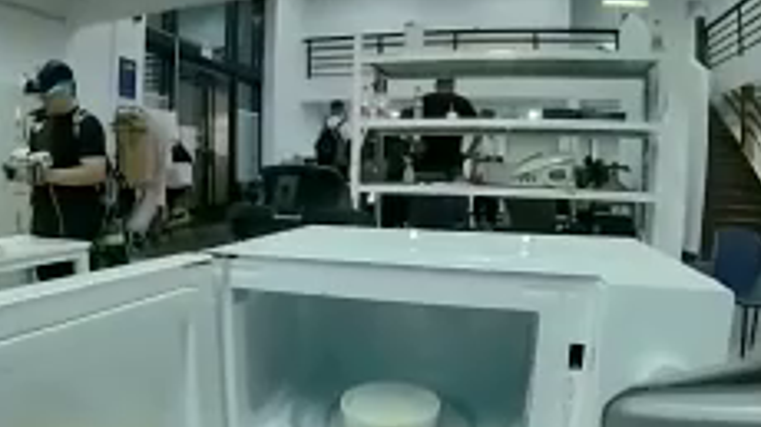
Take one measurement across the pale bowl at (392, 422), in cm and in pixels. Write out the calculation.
Real size ≈ 9.7 cm
Edges: (339, 422), (438, 422)
Size in the image = 438 - 339 = 99 px
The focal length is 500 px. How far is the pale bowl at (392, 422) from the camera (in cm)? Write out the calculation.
Distance from the camera = focal length × real size / size in the image = 500 × 9.7 / 99 = 49.0 cm
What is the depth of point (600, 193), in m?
2.99
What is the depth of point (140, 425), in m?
0.38
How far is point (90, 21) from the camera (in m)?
4.23
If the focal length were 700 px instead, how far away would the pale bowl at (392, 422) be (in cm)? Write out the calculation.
Distance from the camera = focal length × real size / size in the image = 700 × 9.7 / 99 = 68.6 cm
